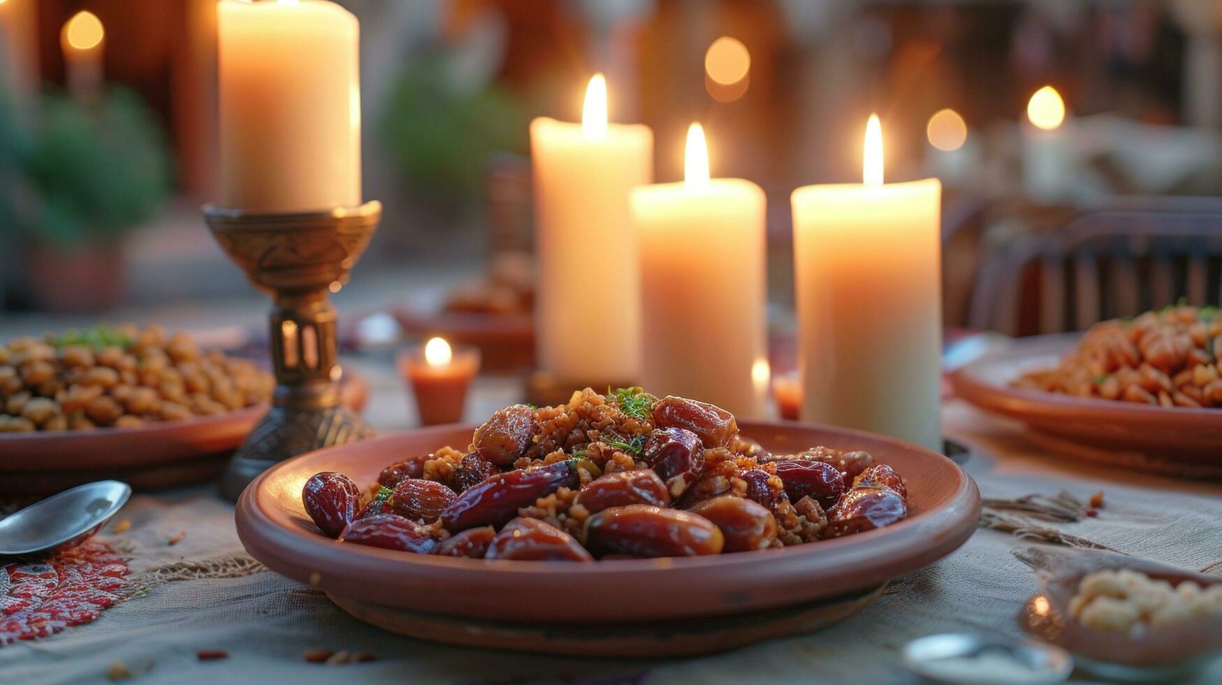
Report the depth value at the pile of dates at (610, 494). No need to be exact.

52 centimeters.

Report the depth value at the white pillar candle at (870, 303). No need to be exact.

71 centimeters.

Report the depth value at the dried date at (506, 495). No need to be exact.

53 centimeters.

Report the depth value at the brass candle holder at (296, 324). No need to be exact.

74 centimeters.

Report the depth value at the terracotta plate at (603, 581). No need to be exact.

47 centimeters.

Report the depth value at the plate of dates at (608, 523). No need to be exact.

51 centimeters.

